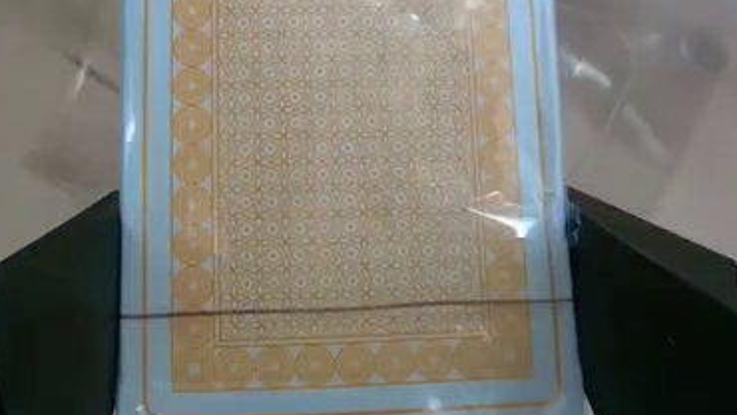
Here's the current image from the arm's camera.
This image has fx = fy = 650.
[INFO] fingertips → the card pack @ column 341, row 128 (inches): 0.9
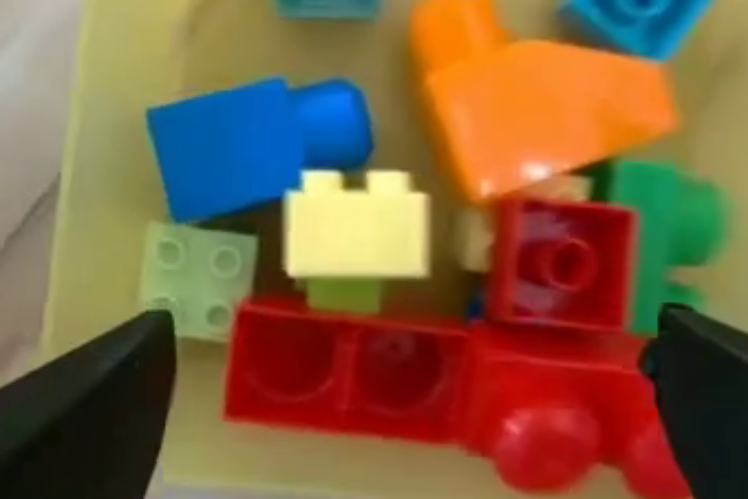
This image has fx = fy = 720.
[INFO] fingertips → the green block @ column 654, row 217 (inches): 4.6
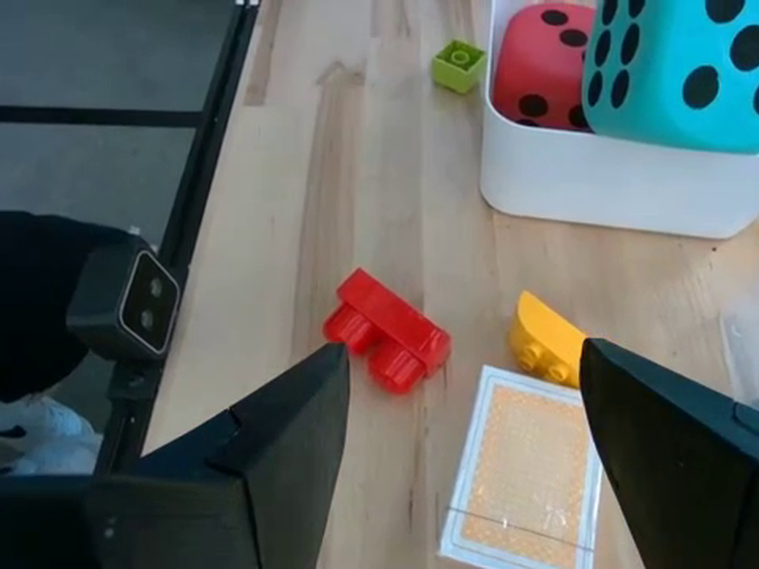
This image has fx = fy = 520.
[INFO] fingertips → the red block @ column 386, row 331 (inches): 6.0
